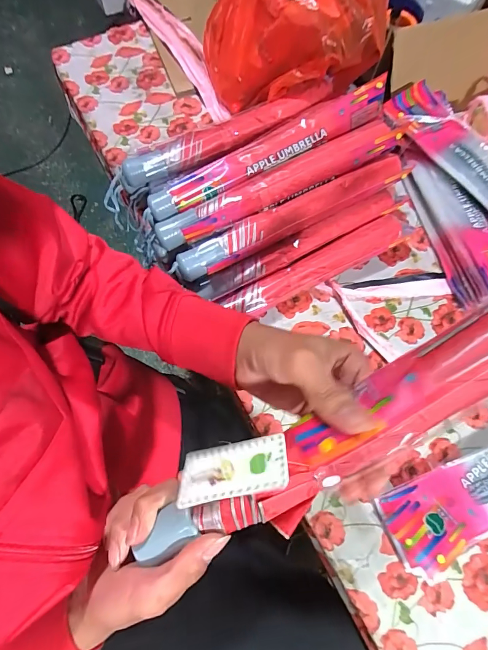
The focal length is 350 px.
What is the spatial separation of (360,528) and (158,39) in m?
0.865

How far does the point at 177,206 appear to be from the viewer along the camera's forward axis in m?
0.462

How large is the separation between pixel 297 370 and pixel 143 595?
0.182 meters

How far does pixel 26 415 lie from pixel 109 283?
138 millimetres

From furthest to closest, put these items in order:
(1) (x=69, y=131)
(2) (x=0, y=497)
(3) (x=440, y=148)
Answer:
(1) (x=69, y=131)
(3) (x=440, y=148)
(2) (x=0, y=497)

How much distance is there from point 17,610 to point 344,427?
9.11 inches

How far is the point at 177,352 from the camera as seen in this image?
0.313 m

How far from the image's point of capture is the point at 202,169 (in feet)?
1.519

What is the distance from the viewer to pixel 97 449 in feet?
0.952

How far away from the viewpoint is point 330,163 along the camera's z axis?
46.5 cm

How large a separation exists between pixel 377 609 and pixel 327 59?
2.228 feet

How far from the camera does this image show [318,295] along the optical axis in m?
0.504

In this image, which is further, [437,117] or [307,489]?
[437,117]

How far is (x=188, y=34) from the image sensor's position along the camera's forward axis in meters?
0.651

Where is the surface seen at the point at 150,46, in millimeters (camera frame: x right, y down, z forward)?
(-172, -518, 664)

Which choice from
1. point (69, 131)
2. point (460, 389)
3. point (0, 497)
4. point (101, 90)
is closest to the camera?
point (460, 389)

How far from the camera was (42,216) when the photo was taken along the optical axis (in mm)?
267

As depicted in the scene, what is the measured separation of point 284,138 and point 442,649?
621 mm

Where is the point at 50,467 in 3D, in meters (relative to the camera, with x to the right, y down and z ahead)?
(-0.133, 0.098, 0.238)

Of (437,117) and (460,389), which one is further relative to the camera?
(437,117)

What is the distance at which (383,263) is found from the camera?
0.520 m

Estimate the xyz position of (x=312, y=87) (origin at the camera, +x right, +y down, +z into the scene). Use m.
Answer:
(0.104, -0.359, 0.537)
